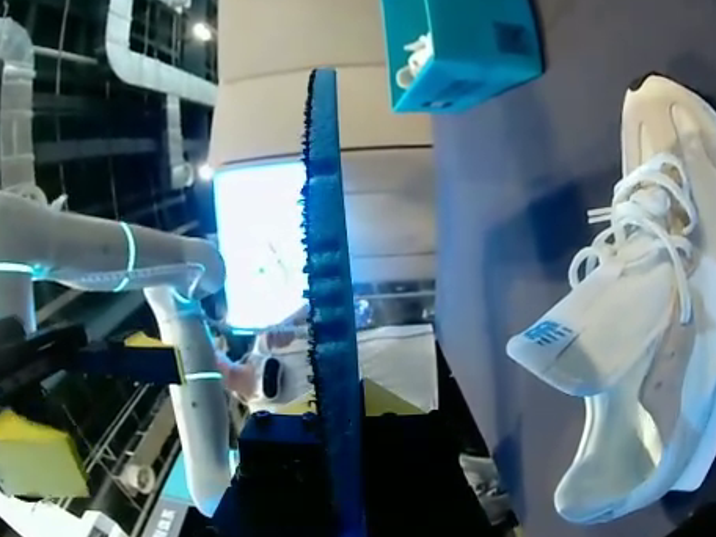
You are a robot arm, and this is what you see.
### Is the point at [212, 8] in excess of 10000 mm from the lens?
no

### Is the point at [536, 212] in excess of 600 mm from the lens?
no

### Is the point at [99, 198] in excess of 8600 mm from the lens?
no

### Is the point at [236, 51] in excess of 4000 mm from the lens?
no

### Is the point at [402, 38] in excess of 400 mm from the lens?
yes

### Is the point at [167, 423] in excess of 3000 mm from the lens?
yes

